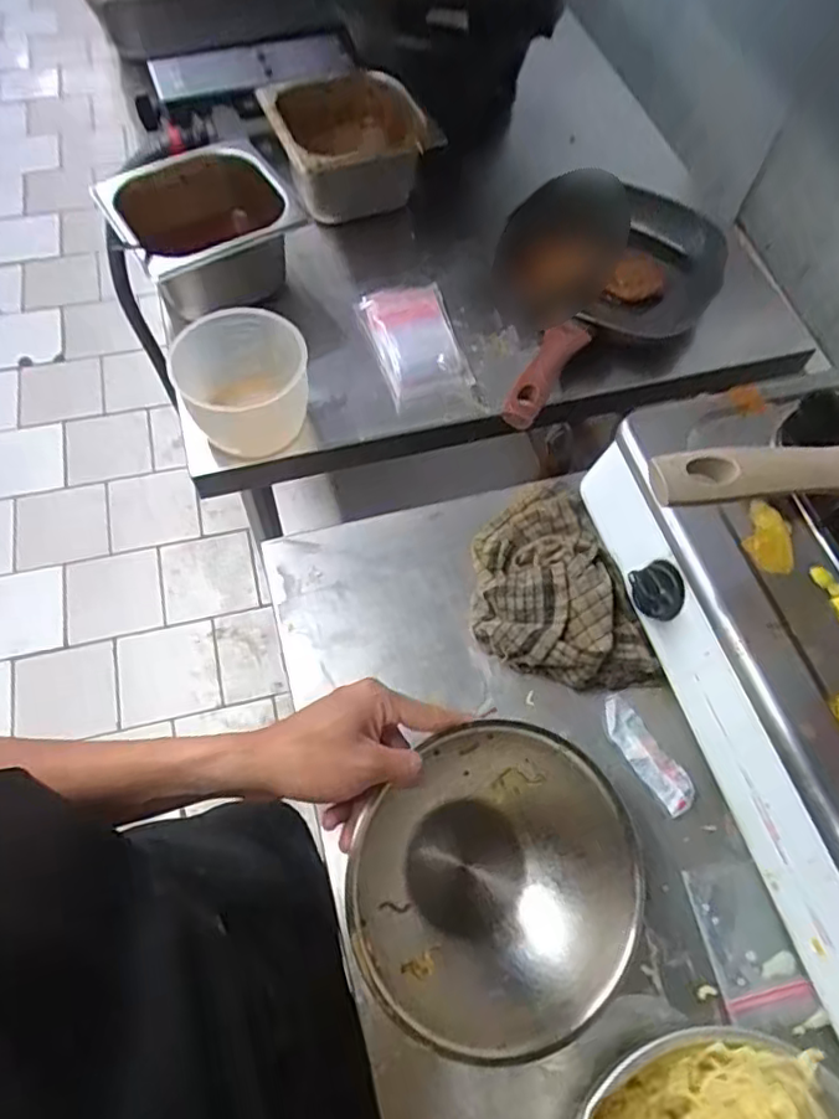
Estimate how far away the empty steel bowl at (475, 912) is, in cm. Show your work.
Edge pixels: (493, 719), (493, 1065)
Actual span ≈ 23.6 cm
Span in pixels = 1065 − 719 = 346 px
Focal length ≈ 690 px
Depth = focal length × actual span / span in pixels = 690 × 23.6 / 346 = 47.1 cm
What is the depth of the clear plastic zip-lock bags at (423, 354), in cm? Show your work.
Edge pixels: (393, 288), (435, 396)
Actual span ≈ 12.1 cm
Span in pixels = √((435 − 393)² + (396 − 288)²) = 116 px
Depth = focal length × actual span / span in pixels = 690 × 12.1 / 116 = 72.0 cm
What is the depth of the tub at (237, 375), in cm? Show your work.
Edge pixels: (239, 308), (240, 460)
Actual span ≈ 14.3 cm
Span in pixels = √((240 − 239)² + (460 − 308)²) = 152 px
Depth = focal length × actual span / span in pixels = 690 × 14.3 / 152 = 64.9 cm
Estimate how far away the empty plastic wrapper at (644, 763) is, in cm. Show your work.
Edge pixels: (604, 702), (690, 808)
Actual span ≈ 10.9 cm
Span in pixels = √((690 − 604)² + (808 − 702)²) = 136 px
Depth = focal length × actual span / span in pixels = 690 × 10.9 / 136 = 55.3 cm
